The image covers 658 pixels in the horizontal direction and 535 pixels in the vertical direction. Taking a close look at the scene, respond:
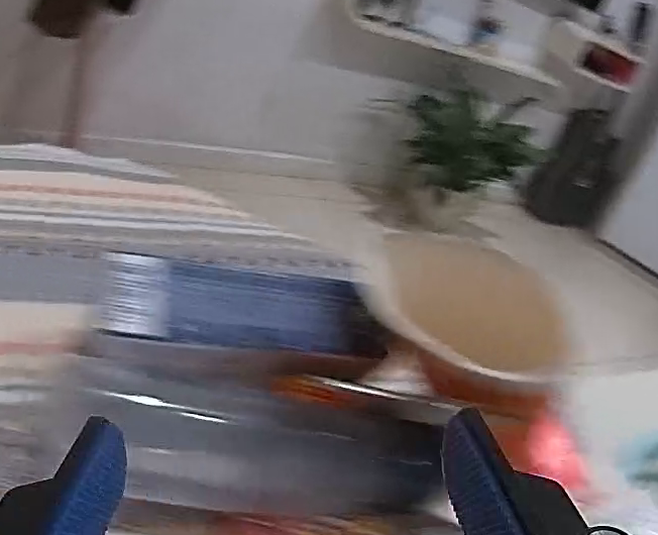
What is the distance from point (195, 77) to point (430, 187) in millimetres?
829

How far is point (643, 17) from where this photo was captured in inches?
86.85

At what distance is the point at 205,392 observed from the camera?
22.0 centimetres

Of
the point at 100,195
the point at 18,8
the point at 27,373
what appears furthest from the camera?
the point at 18,8

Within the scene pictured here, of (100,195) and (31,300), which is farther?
(100,195)

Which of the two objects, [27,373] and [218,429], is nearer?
[218,429]

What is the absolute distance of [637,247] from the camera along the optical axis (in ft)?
8.242

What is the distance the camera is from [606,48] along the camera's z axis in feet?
6.903

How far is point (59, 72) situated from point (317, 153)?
2.950ft

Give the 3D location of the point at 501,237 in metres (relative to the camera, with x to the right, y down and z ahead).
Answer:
(0.650, -0.112, 2.282)

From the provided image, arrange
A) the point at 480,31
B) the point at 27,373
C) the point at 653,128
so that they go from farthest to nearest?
the point at 653,128, the point at 480,31, the point at 27,373

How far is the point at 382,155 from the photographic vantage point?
2198 millimetres

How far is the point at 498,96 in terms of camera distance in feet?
7.163

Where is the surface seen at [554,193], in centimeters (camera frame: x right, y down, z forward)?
(95.8, -31.2, 250.1)

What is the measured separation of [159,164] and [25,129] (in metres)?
0.437

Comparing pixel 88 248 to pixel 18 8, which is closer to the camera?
pixel 88 248

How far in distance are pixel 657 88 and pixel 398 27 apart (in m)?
1.492

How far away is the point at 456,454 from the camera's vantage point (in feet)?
0.362

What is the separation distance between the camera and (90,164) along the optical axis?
1.356ft

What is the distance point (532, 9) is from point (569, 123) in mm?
584

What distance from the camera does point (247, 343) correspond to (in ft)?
0.755

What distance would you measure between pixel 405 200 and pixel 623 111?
1181 mm

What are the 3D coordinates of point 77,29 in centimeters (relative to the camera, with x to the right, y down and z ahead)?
(-55.0, -52.9, 122.2)
